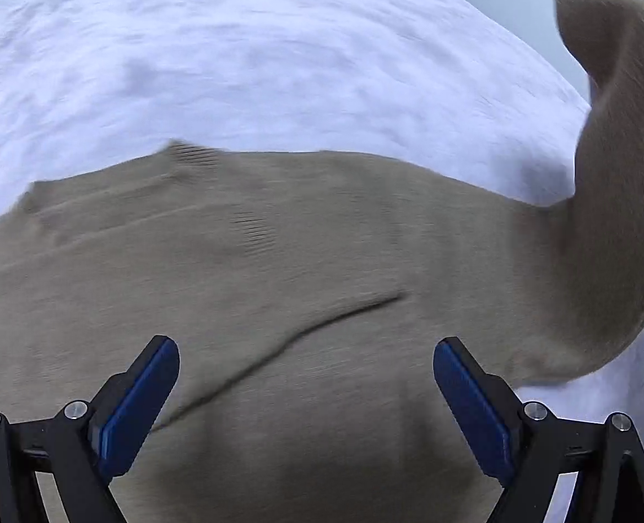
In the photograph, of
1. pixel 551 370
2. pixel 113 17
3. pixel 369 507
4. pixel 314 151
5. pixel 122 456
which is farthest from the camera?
pixel 113 17

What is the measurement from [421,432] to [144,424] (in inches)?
4.97

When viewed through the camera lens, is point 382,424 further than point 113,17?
No

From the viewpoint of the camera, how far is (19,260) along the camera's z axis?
15.8 cm

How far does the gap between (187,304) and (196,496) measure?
9.9cm

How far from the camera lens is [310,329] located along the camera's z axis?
16.8 centimetres

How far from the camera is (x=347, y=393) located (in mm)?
155

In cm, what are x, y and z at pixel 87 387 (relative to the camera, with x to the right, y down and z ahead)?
(-12.2, 6.8, 13.8)

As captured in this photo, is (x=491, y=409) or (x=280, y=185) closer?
(x=491, y=409)

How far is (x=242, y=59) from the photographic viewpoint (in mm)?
249

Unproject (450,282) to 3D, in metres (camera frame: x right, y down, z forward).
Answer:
(0.074, 0.012, 0.185)

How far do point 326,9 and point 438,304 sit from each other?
0.340m

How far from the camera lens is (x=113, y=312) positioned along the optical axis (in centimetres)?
15.8

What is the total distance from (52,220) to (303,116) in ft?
0.638

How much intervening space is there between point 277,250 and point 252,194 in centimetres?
4.1

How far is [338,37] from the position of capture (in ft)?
0.913

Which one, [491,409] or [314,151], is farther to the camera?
[314,151]

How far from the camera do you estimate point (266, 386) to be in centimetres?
15.3

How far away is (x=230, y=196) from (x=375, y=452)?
0.535 ft

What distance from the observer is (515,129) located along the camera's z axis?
0.249m

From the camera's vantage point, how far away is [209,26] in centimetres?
27.2

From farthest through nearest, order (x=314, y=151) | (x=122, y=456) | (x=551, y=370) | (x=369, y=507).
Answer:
(x=314, y=151)
(x=551, y=370)
(x=369, y=507)
(x=122, y=456)

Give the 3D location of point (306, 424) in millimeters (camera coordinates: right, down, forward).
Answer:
(-7, 77, 146)
